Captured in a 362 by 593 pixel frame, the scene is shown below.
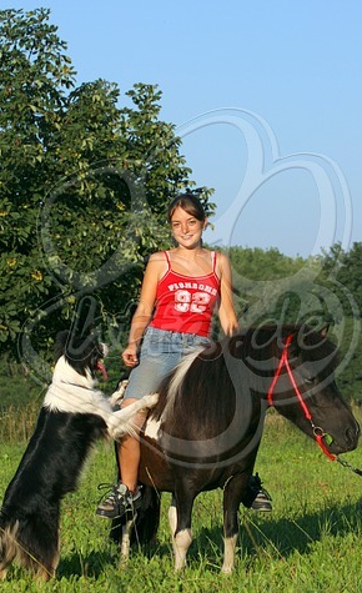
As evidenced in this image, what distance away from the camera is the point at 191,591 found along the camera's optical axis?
6074mm

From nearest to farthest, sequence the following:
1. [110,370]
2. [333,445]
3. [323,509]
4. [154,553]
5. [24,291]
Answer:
[333,445] < [154,553] < [323,509] < [24,291] < [110,370]

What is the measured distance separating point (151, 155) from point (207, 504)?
575 inches

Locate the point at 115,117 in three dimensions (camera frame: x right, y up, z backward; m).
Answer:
(-1.70, 4.63, -24.15)

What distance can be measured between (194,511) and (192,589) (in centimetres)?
368

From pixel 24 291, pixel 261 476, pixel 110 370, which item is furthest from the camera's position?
pixel 110 370

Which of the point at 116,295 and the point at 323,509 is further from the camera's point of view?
the point at 116,295

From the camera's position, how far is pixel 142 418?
22.1 feet

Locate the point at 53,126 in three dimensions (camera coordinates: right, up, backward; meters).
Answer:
(-3.11, 4.12, -22.61)

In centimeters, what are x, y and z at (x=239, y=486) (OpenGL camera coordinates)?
(42, -136, -667)

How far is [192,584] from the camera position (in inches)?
248

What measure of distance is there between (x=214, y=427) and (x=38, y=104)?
17016mm

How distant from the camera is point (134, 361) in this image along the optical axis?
6871 millimetres

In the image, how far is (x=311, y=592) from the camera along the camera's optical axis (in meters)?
6.17

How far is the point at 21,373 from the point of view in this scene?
215 ft

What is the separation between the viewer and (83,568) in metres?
6.74

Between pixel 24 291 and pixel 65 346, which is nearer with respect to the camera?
pixel 65 346

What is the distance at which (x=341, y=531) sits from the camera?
28.0 feet

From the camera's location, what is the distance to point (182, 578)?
21.2 ft

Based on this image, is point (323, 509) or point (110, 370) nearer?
point (323, 509)

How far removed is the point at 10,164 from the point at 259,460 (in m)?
9.21

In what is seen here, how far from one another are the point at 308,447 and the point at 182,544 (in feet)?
37.4

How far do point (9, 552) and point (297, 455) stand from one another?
1113cm
